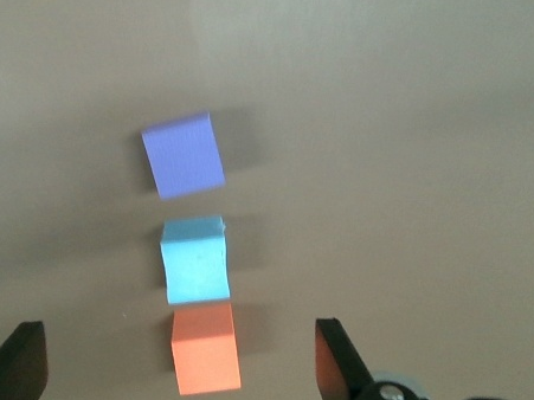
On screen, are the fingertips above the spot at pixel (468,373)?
Yep
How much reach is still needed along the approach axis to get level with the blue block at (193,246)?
26.0 centimetres
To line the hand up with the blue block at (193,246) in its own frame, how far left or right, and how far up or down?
0.3 centimetres to the left, 5.1 centimetres down
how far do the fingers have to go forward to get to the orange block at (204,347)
26.8 centimetres
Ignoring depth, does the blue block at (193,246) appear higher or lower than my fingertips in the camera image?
Higher
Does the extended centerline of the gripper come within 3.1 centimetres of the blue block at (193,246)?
Nope
